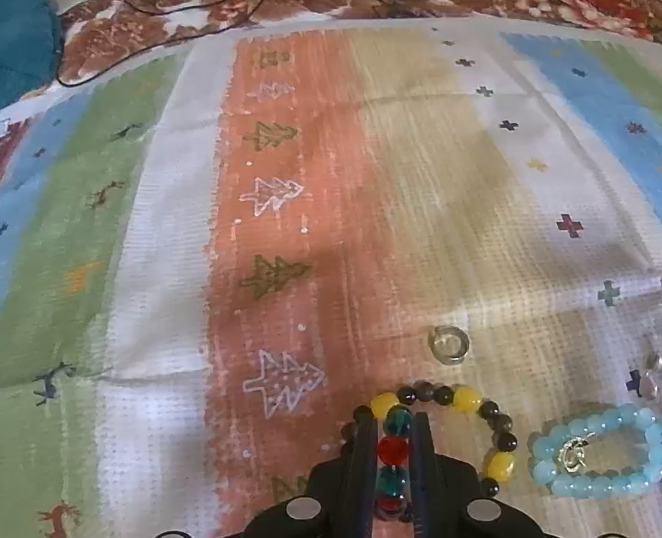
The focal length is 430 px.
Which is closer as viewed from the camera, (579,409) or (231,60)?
(579,409)

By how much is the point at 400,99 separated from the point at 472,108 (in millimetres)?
60

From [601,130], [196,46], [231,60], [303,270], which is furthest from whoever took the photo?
[196,46]

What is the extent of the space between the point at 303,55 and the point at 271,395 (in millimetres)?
339

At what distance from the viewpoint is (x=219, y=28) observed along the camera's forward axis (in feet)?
1.585

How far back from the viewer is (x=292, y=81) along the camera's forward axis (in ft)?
1.195

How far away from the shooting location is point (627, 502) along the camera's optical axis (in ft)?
0.469

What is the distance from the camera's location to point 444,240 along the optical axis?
0.794 ft

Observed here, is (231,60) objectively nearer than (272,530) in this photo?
No

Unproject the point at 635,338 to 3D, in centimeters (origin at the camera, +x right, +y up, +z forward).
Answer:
(16.8, -3.5, 19.0)

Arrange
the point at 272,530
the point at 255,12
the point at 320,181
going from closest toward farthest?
the point at 272,530, the point at 320,181, the point at 255,12

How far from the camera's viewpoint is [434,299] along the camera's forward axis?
8.61 inches

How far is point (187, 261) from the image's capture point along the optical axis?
0.826 ft

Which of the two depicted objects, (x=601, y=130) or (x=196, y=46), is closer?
(x=601, y=130)

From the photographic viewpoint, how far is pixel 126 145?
33.6cm

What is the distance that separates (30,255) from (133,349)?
15.4 centimetres

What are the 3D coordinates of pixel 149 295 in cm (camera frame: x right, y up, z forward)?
(-10.9, -1.3, 23.8)

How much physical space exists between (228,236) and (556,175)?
8.92 inches

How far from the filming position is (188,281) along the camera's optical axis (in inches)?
9.54

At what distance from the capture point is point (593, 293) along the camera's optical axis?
0.209 meters

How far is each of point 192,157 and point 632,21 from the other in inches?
26.95

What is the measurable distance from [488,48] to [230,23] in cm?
32.3

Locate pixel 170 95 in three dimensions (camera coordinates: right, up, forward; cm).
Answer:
(-16.0, 17.1, 37.4)
